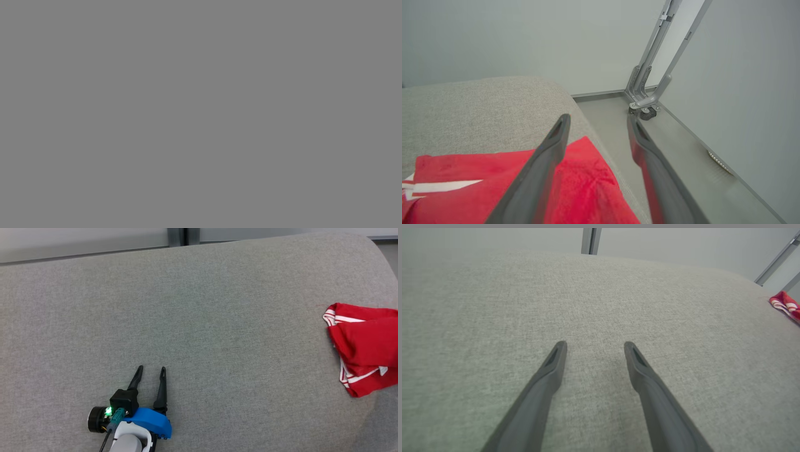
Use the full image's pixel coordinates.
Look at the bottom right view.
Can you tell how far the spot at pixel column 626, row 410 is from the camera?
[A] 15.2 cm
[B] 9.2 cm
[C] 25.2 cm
B
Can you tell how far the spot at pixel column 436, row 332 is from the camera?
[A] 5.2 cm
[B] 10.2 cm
B
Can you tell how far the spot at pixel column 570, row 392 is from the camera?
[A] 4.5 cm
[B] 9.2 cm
B
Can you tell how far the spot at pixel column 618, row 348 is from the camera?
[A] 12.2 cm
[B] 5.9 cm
A
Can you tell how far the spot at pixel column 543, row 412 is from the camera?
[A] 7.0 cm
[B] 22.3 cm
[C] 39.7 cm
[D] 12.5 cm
A
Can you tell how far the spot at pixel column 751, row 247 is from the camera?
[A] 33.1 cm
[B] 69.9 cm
B
